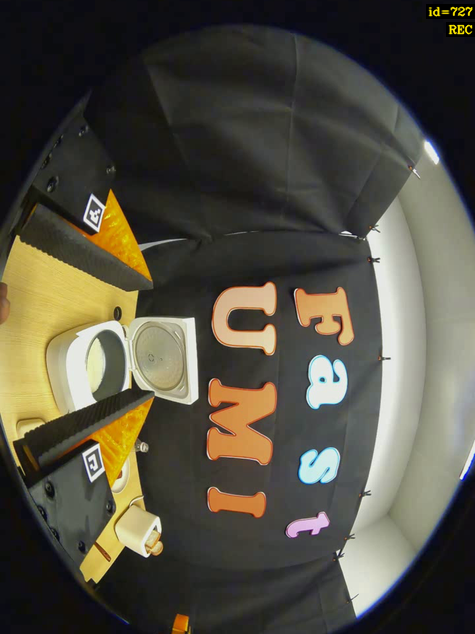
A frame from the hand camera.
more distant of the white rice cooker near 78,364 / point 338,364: point 338,364
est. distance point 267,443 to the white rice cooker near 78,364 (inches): 32
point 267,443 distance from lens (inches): 30
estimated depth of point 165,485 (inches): 28
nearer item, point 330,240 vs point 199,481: point 199,481
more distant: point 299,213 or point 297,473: point 299,213
